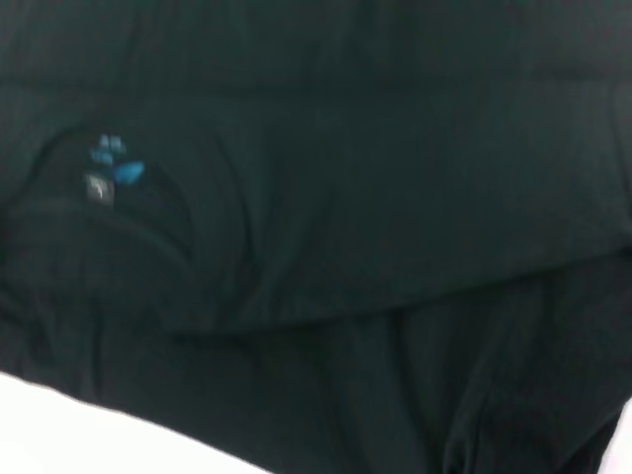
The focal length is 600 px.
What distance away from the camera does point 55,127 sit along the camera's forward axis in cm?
37.0

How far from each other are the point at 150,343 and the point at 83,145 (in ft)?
0.430

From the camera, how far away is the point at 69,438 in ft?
1.054

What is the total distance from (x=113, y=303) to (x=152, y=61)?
0.145 m

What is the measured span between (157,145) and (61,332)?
11.8 centimetres

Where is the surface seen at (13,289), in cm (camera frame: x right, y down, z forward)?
(-18.5, 3.1, 36.2)

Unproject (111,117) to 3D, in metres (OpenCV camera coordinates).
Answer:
(-0.127, -0.073, 0.361)

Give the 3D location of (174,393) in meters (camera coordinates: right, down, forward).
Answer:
(-0.074, 0.078, 0.302)

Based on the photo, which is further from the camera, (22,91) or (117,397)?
(22,91)

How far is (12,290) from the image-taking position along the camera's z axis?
1.187ft

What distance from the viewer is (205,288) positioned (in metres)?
0.314

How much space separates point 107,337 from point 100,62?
16.8cm

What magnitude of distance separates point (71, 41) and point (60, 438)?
239 millimetres

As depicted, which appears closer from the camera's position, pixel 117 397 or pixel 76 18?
pixel 117 397

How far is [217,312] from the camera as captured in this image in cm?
30.7

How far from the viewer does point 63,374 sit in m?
0.329

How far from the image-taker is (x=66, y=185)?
0.363 meters

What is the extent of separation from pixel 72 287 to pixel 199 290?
0.085 metres

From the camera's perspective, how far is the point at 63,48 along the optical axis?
38.2 cm

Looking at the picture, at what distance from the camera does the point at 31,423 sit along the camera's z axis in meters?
0.335
